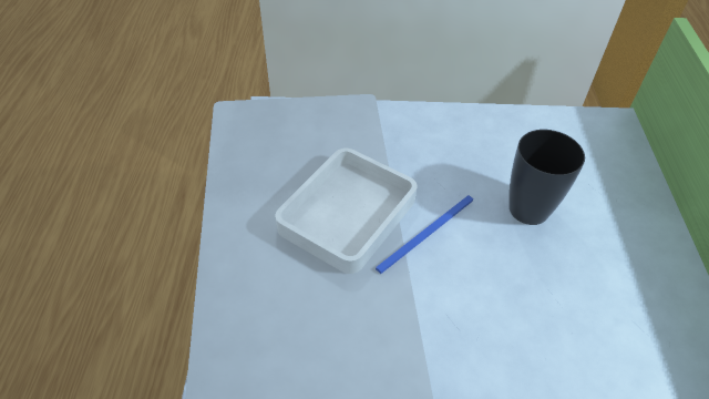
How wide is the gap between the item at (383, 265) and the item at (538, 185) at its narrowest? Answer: 5.4 centimetres
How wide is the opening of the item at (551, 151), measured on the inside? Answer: 8.9 centimetres
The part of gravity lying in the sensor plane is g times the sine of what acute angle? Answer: 41°
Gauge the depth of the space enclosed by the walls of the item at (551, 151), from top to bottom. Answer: 12.0 centimetres
